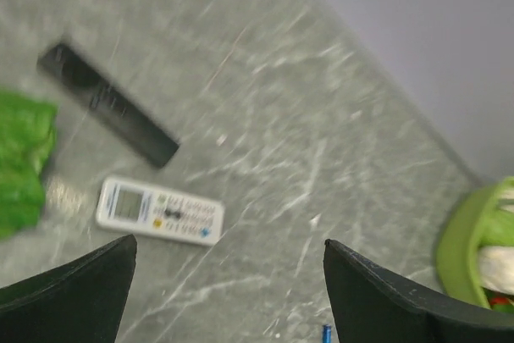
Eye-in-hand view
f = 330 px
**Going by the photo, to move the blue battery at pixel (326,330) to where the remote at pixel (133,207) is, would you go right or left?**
left

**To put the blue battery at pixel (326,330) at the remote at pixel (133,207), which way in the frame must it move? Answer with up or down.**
up

